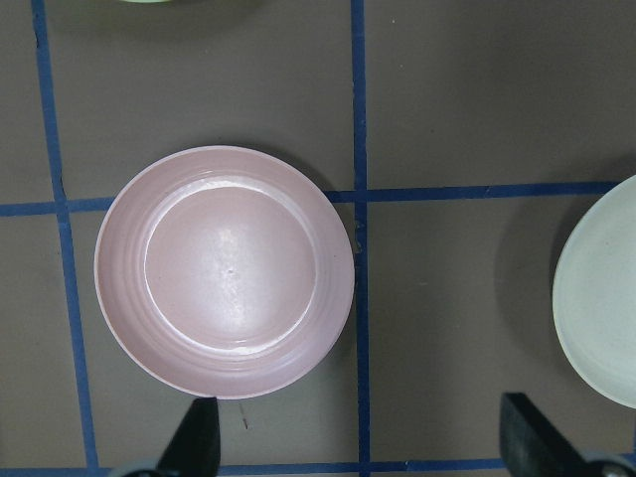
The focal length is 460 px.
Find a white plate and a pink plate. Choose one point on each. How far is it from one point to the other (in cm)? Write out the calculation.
White plate: at (594, 277), depth ≈ 37.3 cm
Pink plate: at (224, 260), depth ≈ 38.1 cm
Gap in the image plane ≈ 30.2 cm
Depth gap = 38.1 - 37.3 = 0.8 cm
Distance = √(gap in the image plane² + depth gap²) = √(30.2² + 0.8²) = 30.2 cm
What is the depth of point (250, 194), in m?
0.370
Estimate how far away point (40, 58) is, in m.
0.357
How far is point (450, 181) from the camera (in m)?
0.370
